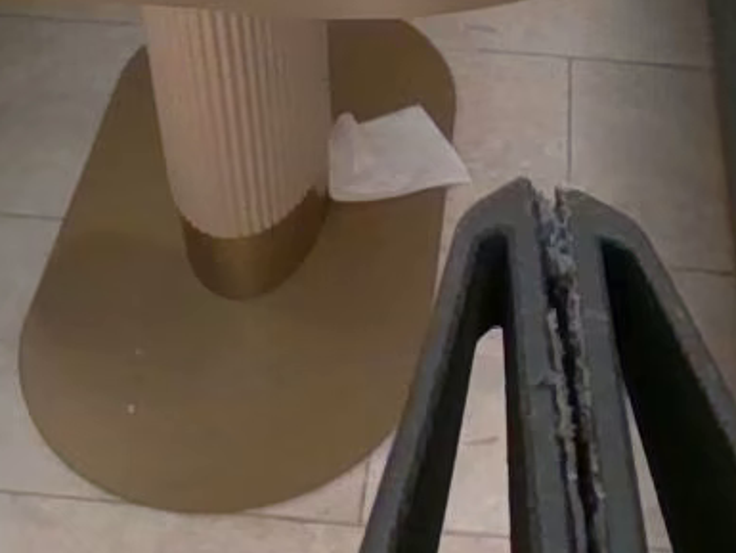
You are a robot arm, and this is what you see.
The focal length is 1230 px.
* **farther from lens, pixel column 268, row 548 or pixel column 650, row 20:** Pixel column 650, row 20
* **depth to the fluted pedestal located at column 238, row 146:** 44.0 inches
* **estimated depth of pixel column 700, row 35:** 59.7 inches
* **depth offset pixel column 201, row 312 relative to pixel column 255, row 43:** 8.3 inches
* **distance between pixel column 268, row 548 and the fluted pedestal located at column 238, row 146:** 14.1 inches
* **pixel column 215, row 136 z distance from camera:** 43.4 inches
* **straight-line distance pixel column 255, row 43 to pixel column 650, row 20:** 27.5 inches
